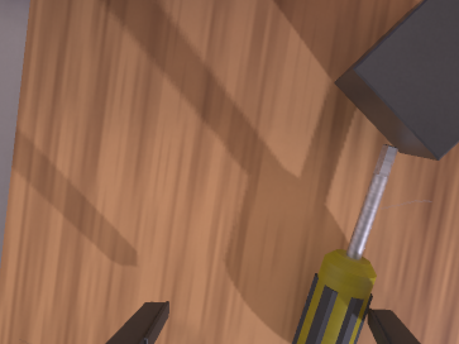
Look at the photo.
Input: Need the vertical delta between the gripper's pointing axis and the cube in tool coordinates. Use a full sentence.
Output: In the gripper frame, the vertical correction needed to align with the cube is 3 inches up.
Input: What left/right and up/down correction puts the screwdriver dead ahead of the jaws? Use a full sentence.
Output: The sideways and vertical offset from the gripper's axis to the screwdriver is 1 inch right and 0 inches up.
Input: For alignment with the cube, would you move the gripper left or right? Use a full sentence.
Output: Aligning the TCP with the cube requires a shift to the right.
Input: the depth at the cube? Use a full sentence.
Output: The distance from the camera to the cube is 4 inches.
